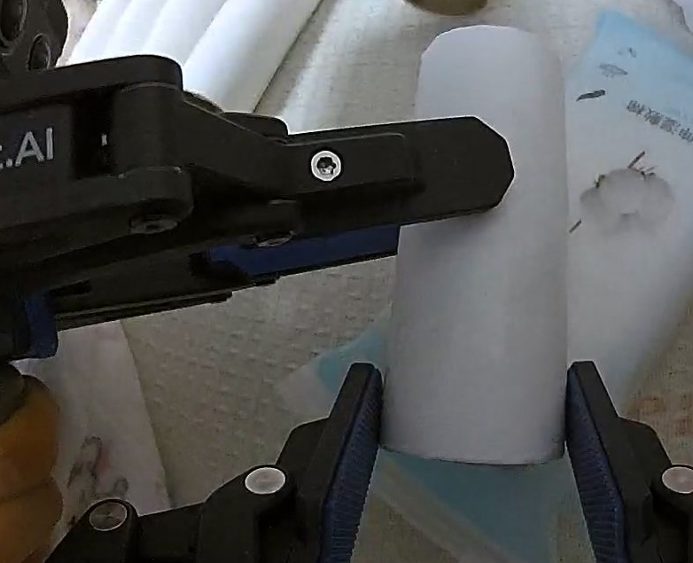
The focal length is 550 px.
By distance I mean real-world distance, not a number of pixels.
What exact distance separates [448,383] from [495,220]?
0.033 meters

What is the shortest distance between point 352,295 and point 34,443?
0.130 metres

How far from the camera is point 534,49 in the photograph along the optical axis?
11.3 cm

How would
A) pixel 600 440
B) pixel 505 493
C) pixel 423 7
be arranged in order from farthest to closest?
1. pixel 423 7
2. pixel 505 493
3. pixel 600 440

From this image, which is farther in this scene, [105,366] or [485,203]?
[105,366]

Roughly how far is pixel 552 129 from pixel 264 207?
0.069 m

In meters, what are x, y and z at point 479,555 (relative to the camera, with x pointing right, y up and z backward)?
(0.034, -0.078, -0.137)

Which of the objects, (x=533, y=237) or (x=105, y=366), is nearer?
(x=533, y=237)

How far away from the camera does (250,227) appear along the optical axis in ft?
0.261

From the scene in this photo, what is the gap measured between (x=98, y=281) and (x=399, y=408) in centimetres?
7.6

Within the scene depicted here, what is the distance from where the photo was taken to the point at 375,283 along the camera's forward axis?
200mm

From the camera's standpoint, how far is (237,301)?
0.223 meters

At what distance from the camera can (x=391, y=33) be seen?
24.0 cm

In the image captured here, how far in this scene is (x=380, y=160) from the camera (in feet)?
0.270

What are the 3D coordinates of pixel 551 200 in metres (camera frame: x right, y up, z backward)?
(0.042, 0.017, -0.106)

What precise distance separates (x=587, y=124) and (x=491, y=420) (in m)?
0.099

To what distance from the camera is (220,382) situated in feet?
0.702

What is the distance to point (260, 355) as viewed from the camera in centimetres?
21.0

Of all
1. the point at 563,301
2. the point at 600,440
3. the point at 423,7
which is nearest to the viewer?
the point at 600,440

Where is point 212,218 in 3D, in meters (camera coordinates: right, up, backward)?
(-0.020, 0.009, -0.078)

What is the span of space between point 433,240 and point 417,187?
0.021m

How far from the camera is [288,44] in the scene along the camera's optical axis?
0.253 m

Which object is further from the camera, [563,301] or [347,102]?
[347,102]
